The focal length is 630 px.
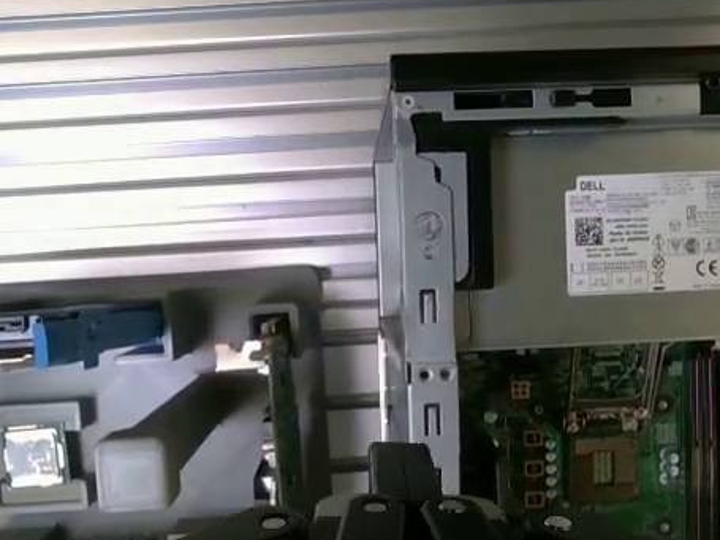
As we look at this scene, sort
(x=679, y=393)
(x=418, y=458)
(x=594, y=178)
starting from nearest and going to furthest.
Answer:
(x=418, y=458) < (x=594, y=178) < (x=679, y=393)

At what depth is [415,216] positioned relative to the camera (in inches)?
8.18

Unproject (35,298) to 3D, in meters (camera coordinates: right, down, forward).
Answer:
(-0.197, 0.017, 0.375)

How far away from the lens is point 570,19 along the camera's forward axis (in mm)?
379

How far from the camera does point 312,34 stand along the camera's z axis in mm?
377

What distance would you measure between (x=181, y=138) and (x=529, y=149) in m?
0.230

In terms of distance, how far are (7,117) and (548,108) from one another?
323 mm

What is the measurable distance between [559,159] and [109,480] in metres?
0.206

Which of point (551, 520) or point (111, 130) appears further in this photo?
point (111, 130)

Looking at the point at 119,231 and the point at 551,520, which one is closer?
the point at 551,520

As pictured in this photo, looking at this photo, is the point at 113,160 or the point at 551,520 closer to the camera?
the point at 551,520

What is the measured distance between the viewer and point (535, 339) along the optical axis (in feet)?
0.736

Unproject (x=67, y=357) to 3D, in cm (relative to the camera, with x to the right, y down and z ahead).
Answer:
(-10.6, 3.2, 22.4)

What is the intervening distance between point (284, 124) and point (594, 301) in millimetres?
224

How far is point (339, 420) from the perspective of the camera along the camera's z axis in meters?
0.380

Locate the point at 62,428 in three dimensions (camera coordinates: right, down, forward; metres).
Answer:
(-0.175, 0.093, 0.362)

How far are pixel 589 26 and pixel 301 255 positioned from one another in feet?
0.725

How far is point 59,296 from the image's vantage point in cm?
37.5

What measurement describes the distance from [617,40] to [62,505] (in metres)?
0.432

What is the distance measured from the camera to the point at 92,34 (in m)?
0.376

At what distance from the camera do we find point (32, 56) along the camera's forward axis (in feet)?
1.233

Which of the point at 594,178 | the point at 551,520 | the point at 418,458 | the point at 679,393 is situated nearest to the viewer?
the point at 551,520

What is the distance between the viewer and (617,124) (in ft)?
0.722
